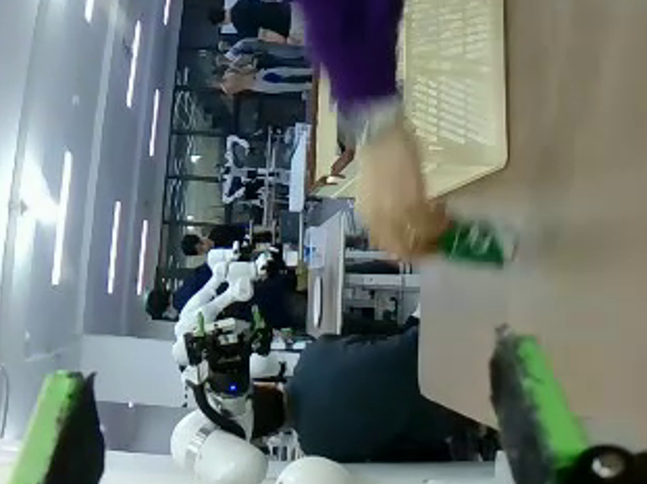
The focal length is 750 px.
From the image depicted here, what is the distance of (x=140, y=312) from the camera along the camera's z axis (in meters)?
5.328

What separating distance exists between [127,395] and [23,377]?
1.009 metres

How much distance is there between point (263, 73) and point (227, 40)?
365 millimetres

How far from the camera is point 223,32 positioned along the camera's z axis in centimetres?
535.7

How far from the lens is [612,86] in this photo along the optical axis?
25.86 inches

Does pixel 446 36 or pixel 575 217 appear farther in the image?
pixel 446 36

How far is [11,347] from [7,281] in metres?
0.384

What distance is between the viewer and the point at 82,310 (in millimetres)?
5009

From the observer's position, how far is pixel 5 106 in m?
3.547

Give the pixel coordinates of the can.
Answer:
(477, 246)

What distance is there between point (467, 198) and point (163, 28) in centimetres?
468.9

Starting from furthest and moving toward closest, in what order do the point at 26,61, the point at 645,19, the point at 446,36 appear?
the point at 26,61
the point at 446,36
the point at 645,19

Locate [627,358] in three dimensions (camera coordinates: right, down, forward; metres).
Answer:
(0.266, 0.107, 0.615)

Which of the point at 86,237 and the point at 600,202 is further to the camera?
the point at 86,237

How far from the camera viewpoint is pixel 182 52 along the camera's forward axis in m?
5.337

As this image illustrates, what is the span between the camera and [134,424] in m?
4.925

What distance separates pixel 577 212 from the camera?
728mm

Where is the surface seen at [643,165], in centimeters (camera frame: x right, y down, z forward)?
(27.8, -6.1, 60.2)
